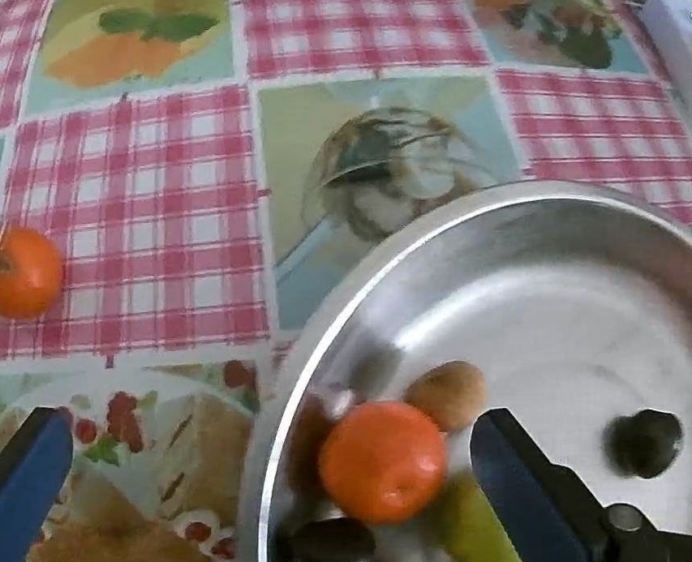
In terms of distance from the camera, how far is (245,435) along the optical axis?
16.6 centimetres

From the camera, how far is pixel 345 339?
0.15m

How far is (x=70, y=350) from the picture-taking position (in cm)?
17.0

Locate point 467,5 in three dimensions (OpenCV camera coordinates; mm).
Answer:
(76, -157, 251)

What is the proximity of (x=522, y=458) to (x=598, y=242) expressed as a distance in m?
0.12

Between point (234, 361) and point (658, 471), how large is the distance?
17.1 cm

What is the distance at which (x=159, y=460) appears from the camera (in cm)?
16.0

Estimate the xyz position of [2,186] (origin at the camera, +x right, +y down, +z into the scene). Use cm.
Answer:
(-16.1, -4.5, 19.2)

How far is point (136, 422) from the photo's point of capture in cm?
16.4

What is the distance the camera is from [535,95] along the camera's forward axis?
22.9 centimetres

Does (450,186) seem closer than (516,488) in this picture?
No

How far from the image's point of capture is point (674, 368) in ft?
0.60

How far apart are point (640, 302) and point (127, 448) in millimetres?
213

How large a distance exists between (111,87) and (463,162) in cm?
17.3

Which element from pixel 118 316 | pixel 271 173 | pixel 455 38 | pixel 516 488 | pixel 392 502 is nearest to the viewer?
pixel 516 488

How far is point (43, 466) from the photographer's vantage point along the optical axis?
8.2cm

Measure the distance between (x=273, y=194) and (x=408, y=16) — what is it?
0.437 ft

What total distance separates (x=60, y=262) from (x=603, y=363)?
0.725 ft

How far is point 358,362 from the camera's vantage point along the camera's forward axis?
16.3 centimetres

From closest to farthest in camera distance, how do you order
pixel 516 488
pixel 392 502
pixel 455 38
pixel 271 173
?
pixel 516 488
pixel 392 502
pixel 271 173
pixel 455 38

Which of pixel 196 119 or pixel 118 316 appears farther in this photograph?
pixel 196 119

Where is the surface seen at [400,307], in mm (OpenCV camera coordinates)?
(19, 9, 168)

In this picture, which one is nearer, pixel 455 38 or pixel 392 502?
pixel 392 502
